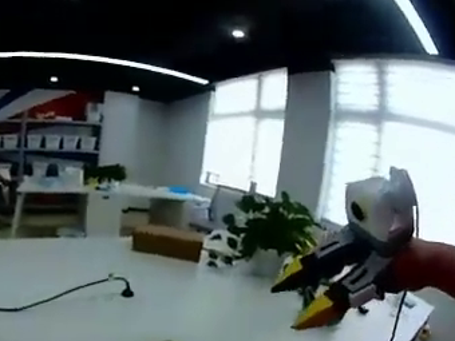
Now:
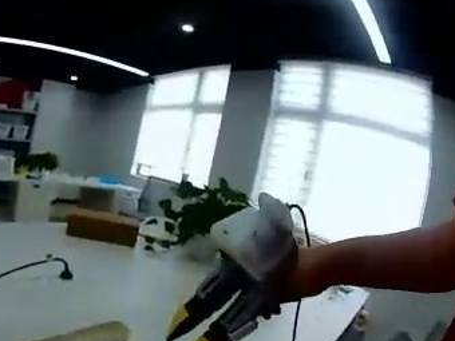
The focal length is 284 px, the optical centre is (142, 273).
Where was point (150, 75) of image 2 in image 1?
[210, 83]
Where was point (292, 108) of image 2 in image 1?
[352, 111]
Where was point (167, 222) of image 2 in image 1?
[230, 238]
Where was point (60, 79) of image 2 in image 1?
[122, 90]
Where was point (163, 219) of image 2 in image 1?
[227, 235]
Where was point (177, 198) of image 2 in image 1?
[240, 212]
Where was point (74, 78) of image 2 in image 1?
[135, 88]
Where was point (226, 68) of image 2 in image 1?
[283, 72]
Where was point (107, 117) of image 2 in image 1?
[173, 126]
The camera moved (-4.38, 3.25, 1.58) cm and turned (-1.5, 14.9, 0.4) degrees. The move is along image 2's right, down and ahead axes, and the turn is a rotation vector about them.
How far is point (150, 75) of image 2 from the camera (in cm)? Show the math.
Match in image 1: (210, 83)
Lens distortion: too large to triangulate
Estimated depth ≈ 401.2 cm
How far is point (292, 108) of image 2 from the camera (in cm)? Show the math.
Match in image 1: (352, 111)
Lens distortion: too large to triangulate
Estimated depth ≈ 223.6 cm
